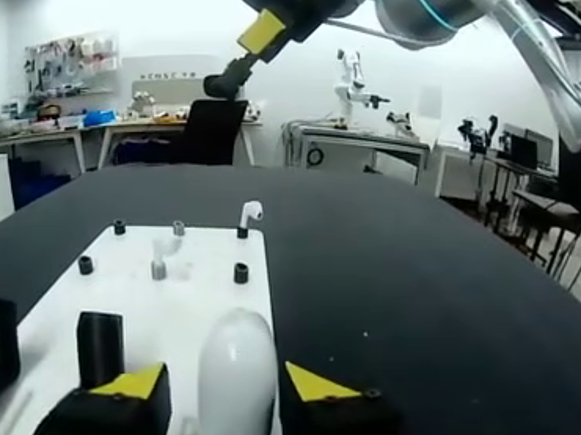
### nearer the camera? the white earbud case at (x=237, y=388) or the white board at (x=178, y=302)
It's the white earbud case.

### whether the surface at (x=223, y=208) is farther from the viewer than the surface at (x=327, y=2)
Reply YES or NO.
YES.

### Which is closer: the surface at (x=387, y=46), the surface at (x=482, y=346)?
The surface at (x=482, y=346).

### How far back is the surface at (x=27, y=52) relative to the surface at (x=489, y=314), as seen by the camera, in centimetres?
Something like 220.3 cm.

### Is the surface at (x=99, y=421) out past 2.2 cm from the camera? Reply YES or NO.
YES.

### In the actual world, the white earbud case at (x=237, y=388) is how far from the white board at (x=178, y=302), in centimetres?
Somewhere around 13.6 cm.

